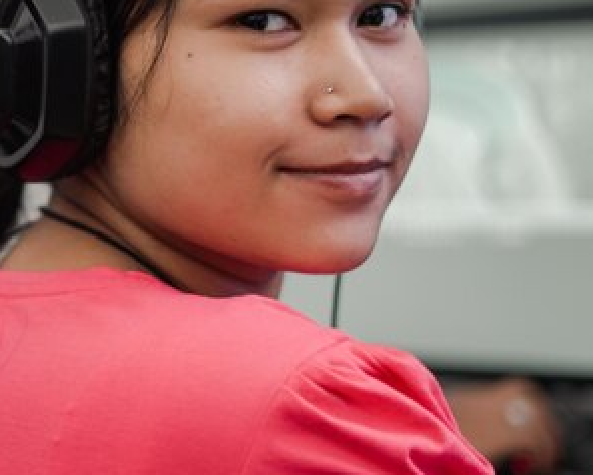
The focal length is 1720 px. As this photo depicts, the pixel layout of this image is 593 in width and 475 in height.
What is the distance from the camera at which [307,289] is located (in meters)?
0.98

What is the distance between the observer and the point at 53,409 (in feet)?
2.61

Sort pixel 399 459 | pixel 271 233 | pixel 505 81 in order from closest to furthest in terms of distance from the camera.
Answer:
pixel 399 459 < pixel 271 233 < pixel 505 81

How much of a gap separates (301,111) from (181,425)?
7.8 inches

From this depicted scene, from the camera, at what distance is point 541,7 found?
1.67 meters

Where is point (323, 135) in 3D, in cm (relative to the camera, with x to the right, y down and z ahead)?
(1, -5, 86)

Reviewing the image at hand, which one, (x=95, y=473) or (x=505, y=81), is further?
(x=505, y=81)

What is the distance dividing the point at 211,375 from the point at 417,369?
0.34 ft

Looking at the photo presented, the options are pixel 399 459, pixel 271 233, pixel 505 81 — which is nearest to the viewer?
pixel 399 459

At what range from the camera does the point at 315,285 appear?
0.98 m

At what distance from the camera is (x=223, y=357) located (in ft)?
2.44

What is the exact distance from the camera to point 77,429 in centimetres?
78

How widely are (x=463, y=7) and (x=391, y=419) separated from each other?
102 centimetres

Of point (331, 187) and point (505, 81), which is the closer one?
point (331, 187)

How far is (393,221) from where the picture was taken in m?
1.76

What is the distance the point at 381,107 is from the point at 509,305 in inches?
34.2

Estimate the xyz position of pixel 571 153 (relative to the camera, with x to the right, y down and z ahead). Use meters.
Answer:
(0.26, -0.08, 1.66)

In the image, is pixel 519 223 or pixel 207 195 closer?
pixel 207 195

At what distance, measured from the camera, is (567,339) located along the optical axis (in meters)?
1.68

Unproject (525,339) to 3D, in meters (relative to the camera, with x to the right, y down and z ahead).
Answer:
(0.23, 0.10, 1.71)

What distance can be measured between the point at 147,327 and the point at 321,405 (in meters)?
0.10

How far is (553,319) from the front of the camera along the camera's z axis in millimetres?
1690

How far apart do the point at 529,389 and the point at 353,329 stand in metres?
0.20
